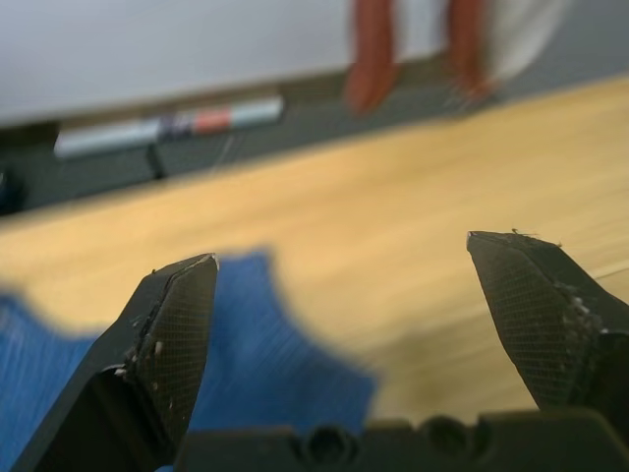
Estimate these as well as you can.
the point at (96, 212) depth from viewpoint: 19.2cm
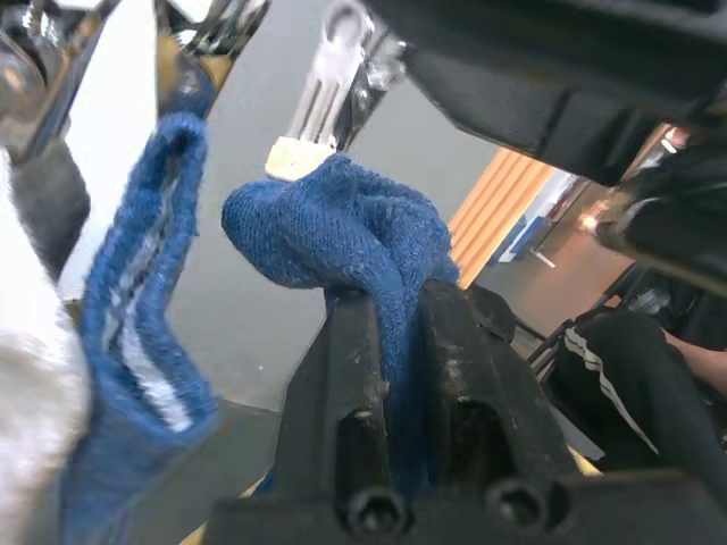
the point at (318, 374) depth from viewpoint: 7.0cm
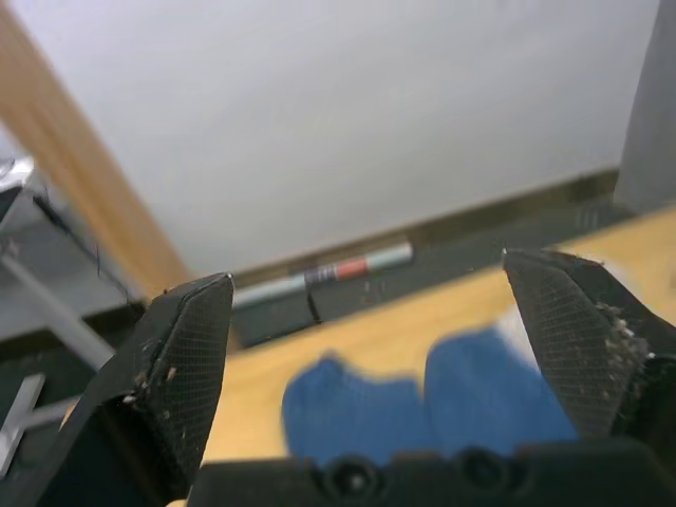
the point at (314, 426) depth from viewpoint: 28.5cm
